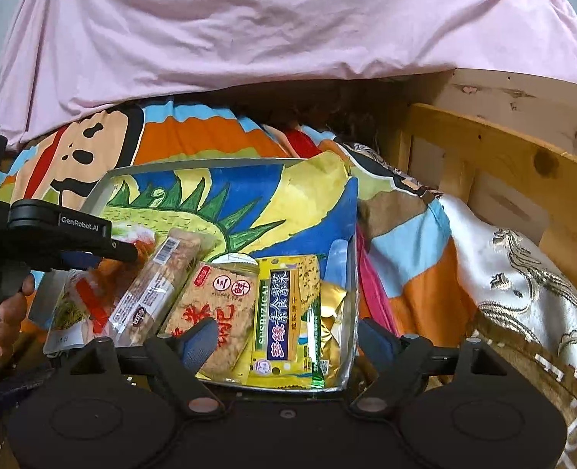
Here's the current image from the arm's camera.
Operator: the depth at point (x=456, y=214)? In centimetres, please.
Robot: 20.8
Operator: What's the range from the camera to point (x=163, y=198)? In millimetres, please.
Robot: 363
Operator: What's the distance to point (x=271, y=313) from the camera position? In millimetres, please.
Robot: 215
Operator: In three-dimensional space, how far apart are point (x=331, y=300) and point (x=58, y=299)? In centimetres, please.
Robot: 29.5
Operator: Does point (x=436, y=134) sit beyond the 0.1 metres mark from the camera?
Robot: yes
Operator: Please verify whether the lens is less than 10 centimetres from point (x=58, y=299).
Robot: no
